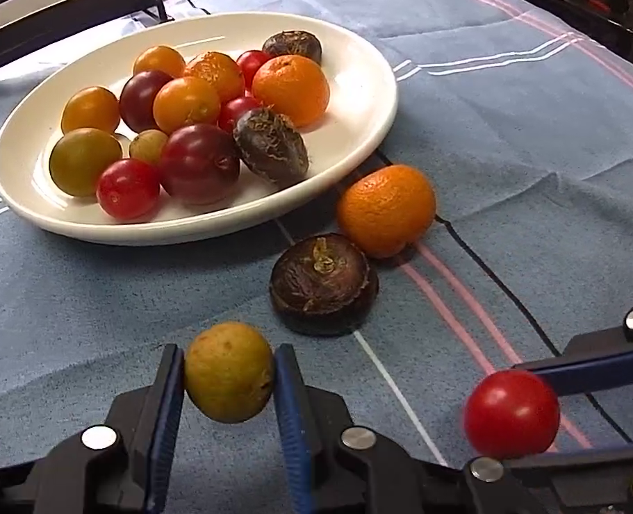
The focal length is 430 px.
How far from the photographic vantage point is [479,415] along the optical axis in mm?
110

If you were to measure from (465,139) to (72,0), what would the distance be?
1.306 feet

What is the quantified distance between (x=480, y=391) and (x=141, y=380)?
12.2 centimetres

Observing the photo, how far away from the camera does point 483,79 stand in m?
0.309

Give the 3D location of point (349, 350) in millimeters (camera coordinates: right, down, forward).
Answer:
(13, 36, 164)

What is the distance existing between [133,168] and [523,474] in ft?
0.640

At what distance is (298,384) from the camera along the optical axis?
0.100 m

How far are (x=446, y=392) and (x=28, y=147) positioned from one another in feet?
0.909

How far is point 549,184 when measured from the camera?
216 millimetres

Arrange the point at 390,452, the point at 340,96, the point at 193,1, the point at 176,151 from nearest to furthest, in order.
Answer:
the point at 390,452, the point at 176,151, the point at 340,96, the point at 193,1

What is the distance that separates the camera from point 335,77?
0.279 meters

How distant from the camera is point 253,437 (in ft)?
0.457

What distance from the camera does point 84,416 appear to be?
5.45 inches

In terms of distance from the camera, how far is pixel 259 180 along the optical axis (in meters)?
0.214

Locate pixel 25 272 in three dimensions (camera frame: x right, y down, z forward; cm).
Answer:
(-14.8, 0.9, 18.2)

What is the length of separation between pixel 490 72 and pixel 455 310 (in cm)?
24.4

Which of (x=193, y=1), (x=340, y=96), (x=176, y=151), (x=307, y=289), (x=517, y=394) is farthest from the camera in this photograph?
(x=193, y=1)

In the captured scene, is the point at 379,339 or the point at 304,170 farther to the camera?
the point at 304,170

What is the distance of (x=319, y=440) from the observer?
0.081 meters

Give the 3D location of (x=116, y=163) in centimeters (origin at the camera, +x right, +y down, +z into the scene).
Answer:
(-9.3, -4.5, 18.2)

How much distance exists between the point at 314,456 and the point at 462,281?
0.429 ft

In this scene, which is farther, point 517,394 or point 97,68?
point 97,68

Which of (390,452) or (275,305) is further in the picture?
(275,305)
